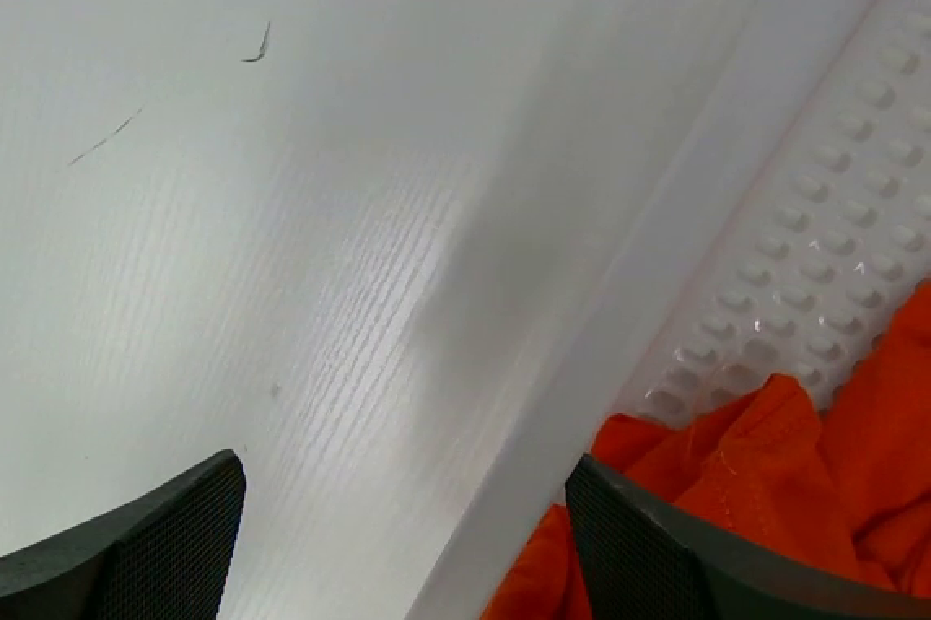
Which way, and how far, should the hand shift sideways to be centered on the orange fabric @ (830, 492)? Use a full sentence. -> Relative to the jaws, the side-to-side position of the orange fabric @ (830, 492) is 4.9 in to the right.
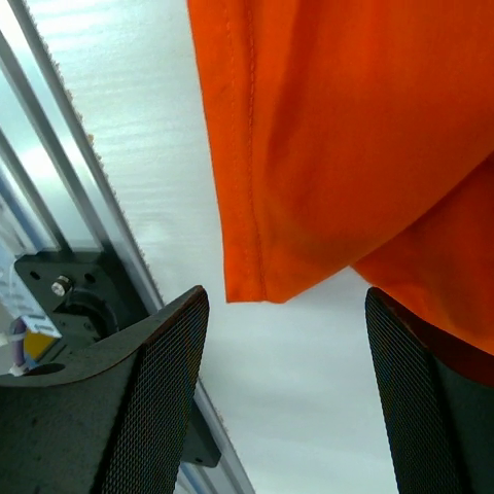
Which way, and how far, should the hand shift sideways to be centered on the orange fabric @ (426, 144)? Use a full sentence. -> Relative to the jaws, the side-to-side position of the orange fabric @ (426, 144) is 1.6 in to the right.
